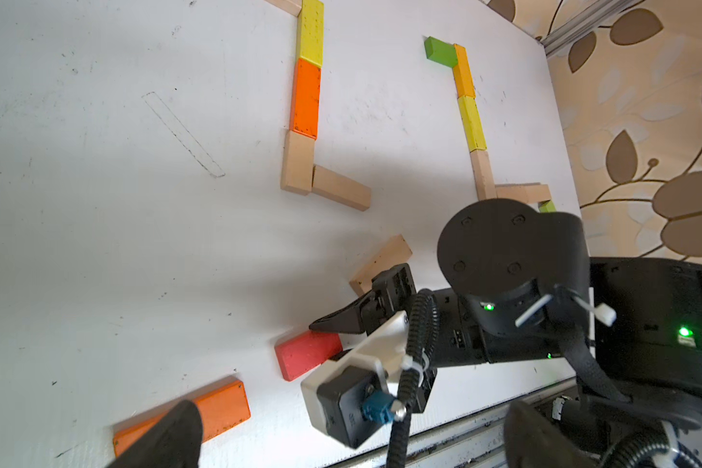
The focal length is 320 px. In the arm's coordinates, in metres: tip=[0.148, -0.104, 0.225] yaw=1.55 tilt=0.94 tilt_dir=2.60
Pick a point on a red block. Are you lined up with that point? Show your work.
Red block: pixel (307, 355)
Where the gripper would land if lowered vertically: (206, 371)
Gap right in the image ≈ 0.085 m
Gap up in the image ≈ 0.010 m
Image right, in the arm's axes = (cos(yaw), sin(yaw)) = (cos(1.55), sin(1.55)) = (0.021, 1.000)
Image up, in the arm's axes = (-sin(yaw), cos(yaw)) = (-1.000, 0.021)
Move = gap right · image right + gap up · image up = 0.085 · (0.021, 1.000) + 0.010 · (-1.000, 0.021) = (-0.008, 0.085) m
New position = tip + move = (0.148, -0.104) + (-0.008, 0.085) = (0.140, -0.019) m
Length of the move = √((-0.008)² + 0.085²) = 0.085 m
Lined up (within 0.02 m)? 0.085 ≥ 0.02, so no
